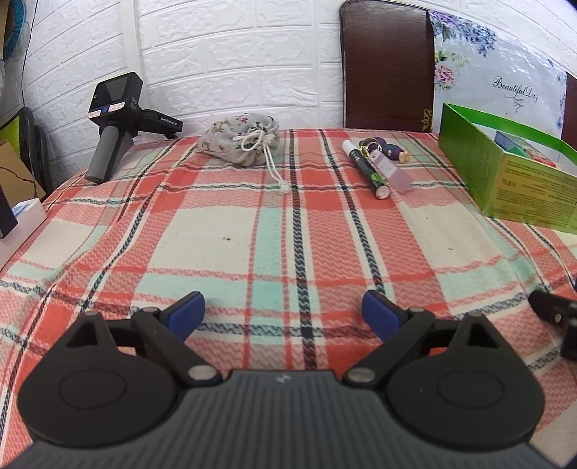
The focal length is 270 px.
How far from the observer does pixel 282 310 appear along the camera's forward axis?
0.482ft

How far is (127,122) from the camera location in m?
0.344

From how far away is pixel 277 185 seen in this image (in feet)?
0.863

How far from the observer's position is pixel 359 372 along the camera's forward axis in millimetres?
60

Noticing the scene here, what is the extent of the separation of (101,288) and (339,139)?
0.352 m

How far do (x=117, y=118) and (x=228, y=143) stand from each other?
0.208 metres

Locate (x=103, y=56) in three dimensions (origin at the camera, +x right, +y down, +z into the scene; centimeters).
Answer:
(-35.2, -34.6, 35.8)

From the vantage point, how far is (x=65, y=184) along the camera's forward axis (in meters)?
0.332

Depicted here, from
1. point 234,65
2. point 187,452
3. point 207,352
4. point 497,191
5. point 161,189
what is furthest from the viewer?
point 234,65

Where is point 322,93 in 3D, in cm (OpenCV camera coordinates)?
(7.2, -24.4, 42.6)

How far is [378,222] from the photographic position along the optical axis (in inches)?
8.14

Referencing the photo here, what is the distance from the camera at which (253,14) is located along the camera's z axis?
34.1cm

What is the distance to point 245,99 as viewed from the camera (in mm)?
435

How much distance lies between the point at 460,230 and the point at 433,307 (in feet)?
0.290

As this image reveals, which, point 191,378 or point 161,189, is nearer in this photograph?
point 191,378

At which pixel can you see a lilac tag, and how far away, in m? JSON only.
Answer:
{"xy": [391, 171], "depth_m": 0.240}

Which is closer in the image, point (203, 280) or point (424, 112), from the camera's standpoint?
point (203, 280)

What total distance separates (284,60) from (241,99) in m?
0.104
